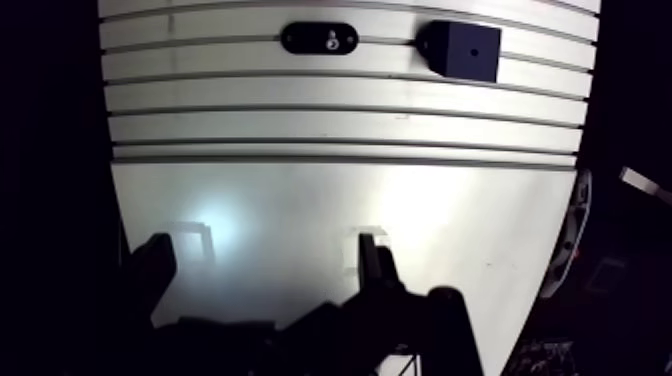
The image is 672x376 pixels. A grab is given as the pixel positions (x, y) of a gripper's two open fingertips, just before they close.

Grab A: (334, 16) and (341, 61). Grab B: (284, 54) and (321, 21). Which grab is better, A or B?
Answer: A

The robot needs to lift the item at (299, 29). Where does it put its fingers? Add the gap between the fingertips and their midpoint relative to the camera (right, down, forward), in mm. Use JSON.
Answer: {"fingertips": [[314, 16], [315, 61]], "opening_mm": 64, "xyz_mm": [-23, -217, 490]}

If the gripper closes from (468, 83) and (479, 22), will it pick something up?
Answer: Yes

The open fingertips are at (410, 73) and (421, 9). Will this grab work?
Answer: No

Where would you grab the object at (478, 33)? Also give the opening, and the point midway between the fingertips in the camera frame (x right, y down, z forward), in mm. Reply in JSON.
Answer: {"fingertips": [[455, 83], [459, 18]], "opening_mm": 90, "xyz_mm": [168, -197, 465]}

